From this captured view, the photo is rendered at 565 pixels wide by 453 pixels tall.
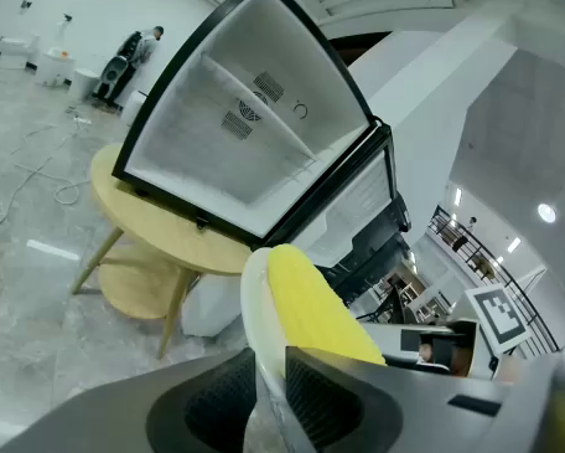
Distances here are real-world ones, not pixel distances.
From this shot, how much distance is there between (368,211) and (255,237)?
1.482 ft

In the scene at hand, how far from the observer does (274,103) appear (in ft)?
1.735

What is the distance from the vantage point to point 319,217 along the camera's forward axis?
1.662 ft

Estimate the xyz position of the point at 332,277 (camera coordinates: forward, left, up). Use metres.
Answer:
(1.298, -0.366, -0.358)

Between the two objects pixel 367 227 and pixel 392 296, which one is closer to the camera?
pixel 367 227

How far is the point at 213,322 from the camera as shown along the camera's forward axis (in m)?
0.838

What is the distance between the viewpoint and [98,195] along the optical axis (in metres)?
0.261

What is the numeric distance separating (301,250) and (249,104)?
415 millimetres

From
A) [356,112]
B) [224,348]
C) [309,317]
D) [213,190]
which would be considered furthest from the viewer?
[224,348]

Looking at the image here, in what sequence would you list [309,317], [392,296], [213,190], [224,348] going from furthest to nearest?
1. [392,296]
2. [224,348]
3. [213,190]
4. [309,317]

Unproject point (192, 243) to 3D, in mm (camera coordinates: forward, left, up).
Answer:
(367, 189, -33)

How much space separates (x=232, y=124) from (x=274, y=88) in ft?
0.530

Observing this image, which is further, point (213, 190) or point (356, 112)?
point (213, 190)

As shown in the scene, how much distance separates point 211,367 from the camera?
6.0 cm

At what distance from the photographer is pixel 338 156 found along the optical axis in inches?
18.73

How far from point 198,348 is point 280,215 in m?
0.883

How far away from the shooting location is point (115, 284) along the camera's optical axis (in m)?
0.518

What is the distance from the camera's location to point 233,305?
80.0cm

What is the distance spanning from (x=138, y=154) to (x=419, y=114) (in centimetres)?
84.8

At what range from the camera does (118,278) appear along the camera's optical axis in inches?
21.42

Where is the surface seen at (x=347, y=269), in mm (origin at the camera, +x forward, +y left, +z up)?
(1302, -475, -304)

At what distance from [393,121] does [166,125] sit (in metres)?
0.705

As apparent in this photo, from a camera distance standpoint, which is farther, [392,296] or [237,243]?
[392,296]
